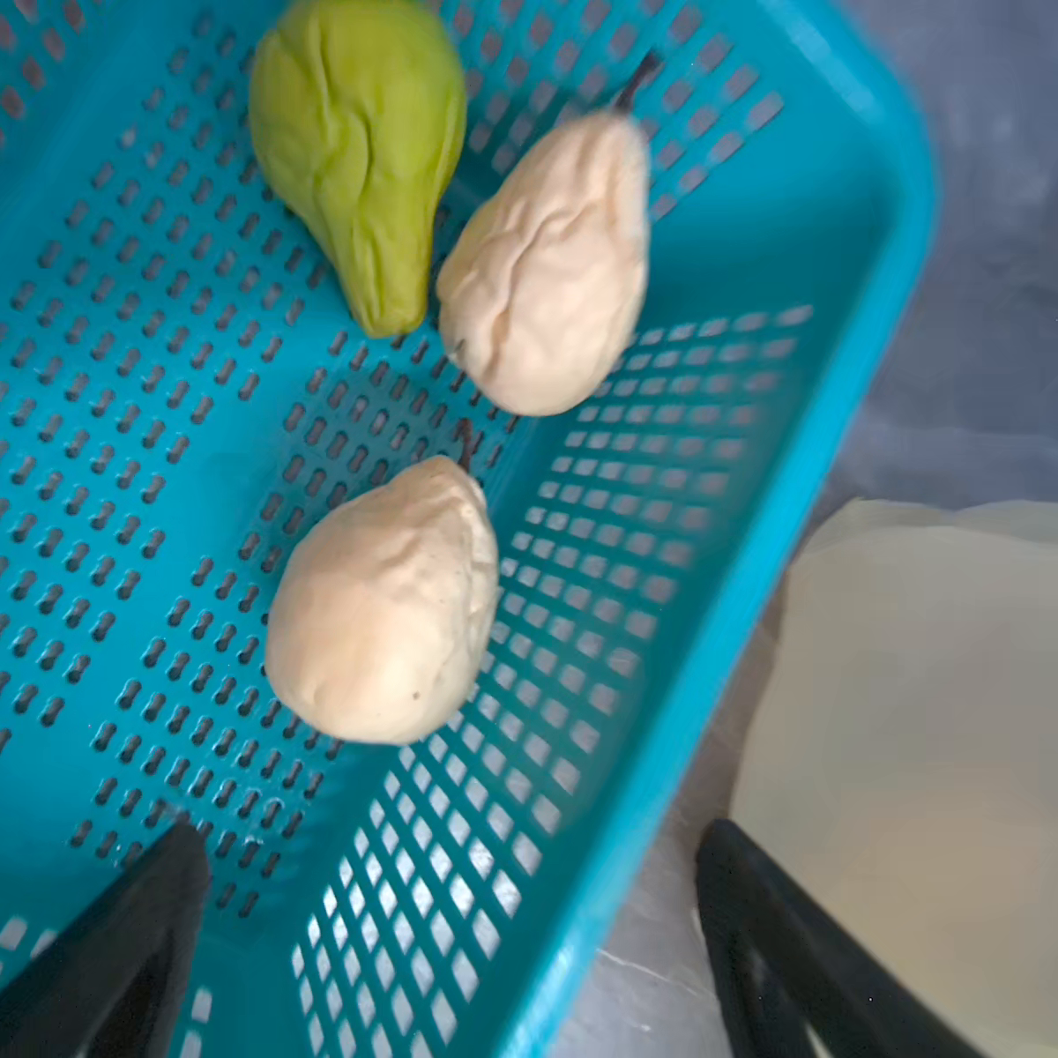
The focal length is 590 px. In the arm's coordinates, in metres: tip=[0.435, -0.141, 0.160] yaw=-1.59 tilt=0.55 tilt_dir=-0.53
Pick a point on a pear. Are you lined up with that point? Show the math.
Pear: at (360, 100)
Where the gripper would land: (384, 718)
Gap right in the image ≈ -0.006 m
Gap up in the image ≈ 0.156 m
Image right, in the arm's axes = (cos(yaw), sin(yaw)) = (cos(-1.59), sin(-1.59)) = (-0.019, -1.000)
Image up, in the arm's axes = (-sin(yaw), cos(yaw)) = (1.000, -0.019)
Move = gap right × image right + gap up × image up = -0.006 × (-0.019, -1.000) + 0.156 × (1.000, -0.019) = (0.156, 0.003) m
New position = tip + move = (0.435, -0.141) + (0.156, 0.003) = (0.591, -0.138) m
Length of the move = √(0.156² + 0.003²) = 0.156 m
Lined up (within 0.02 m)? 0.156 ≥ 0.02, so no
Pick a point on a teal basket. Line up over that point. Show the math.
Teal basket: at (12, 394)
Where the gripper would land: (384, 718)
Gap right in the image ≈ -0.110 m
Gap up in the image ≈ 0.090 m
Image right, in the arm's axes = (cos(yaw), sin(yaw)) = (cos(-1.59), sin(-1.59)) = (-0.019, -1.000)
Image up, in the arm's axes = (-sin(yaw), cos(yaw)) = (1.000, -0.019)
Move = gap right × image right + gap up × image up = -0.110 × (-0.019, -1.000) + 0.090 × (1.000, -0.019) = (0.092, 0.108) m
New position = tip + move = (0.435, -0.141) + (0.092, 0.108) = (0.527, -0.033) m
Length of the move = √(0.092² + 0.108²) = 0.142 m
Lined up before moving (within 0.02 m)? 0.142 ≥ 0.02, so no
